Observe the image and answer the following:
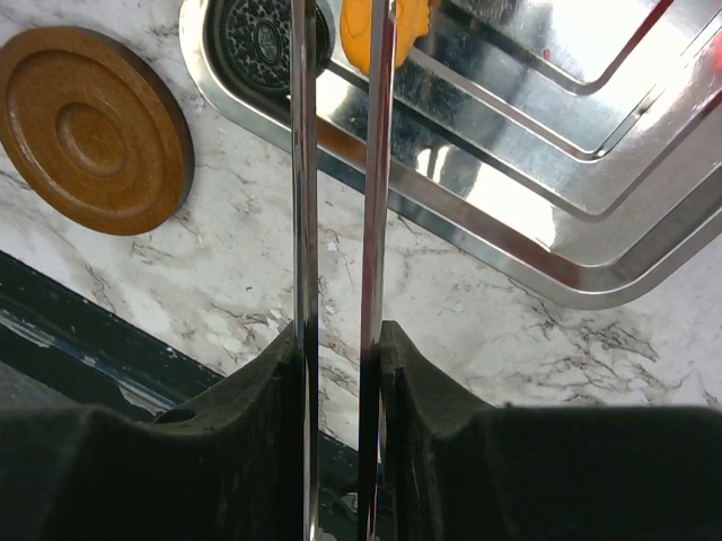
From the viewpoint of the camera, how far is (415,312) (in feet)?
0.89

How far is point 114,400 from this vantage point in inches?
14.65

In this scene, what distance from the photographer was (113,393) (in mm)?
368

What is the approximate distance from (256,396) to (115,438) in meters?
0.05

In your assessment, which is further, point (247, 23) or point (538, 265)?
point (538, 265)

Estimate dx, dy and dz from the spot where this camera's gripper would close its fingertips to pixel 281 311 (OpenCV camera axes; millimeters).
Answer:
(-46, 7, 140)

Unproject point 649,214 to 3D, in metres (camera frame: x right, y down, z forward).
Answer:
(0.138, -0.028, 0.212)

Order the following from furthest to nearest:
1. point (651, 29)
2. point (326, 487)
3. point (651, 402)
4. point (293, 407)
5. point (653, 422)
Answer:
point (326, 487)
point (651, 402)
point (651, 29)
point (293, 407)
point (653, 422)

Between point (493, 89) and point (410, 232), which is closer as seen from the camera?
point (493, 89)

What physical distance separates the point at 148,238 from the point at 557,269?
241 millimetres

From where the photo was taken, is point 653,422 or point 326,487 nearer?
point 653,422

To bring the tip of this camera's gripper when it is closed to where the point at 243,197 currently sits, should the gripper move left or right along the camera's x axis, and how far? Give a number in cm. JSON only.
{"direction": "left", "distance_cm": 6.0}

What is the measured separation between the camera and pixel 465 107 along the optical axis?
7.92 inches

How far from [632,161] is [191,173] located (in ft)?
0.72

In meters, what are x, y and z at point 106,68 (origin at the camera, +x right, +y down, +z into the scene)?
(-0.123, -0.098, 0.211)

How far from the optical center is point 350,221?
0.802 feet

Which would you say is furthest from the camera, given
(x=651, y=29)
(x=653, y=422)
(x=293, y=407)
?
(x=651, y=29)

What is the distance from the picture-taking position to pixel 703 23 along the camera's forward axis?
0.17 meters

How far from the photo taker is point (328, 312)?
0.28m

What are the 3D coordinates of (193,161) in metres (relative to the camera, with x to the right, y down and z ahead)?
(-0.092, -0.060, 0.240)

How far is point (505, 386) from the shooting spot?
0.948 ft

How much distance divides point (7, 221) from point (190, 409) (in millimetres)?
304

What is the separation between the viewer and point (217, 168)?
24.1cm

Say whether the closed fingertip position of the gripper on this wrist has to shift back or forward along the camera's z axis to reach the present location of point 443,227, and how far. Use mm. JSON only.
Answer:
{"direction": "forward", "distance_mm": 78}

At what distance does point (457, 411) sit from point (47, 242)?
12.62 inches

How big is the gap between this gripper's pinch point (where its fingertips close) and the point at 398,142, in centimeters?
10.7
